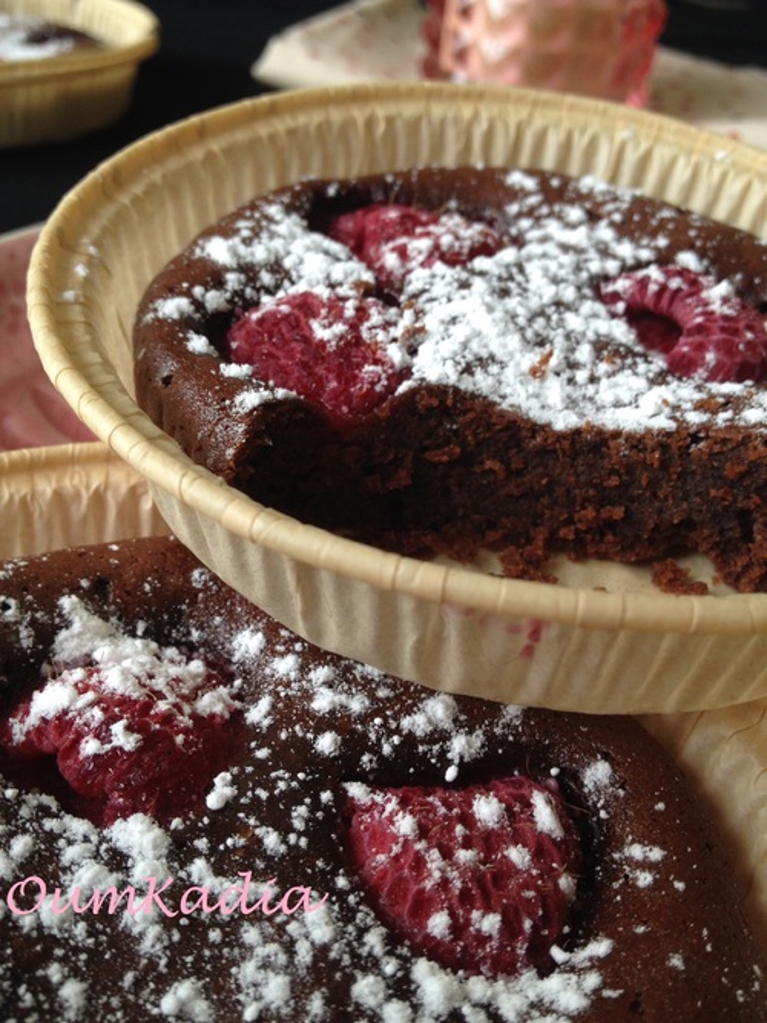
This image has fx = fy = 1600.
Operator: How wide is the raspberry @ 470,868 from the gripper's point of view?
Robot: 0.7 inches
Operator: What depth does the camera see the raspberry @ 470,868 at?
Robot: 5.1 inches
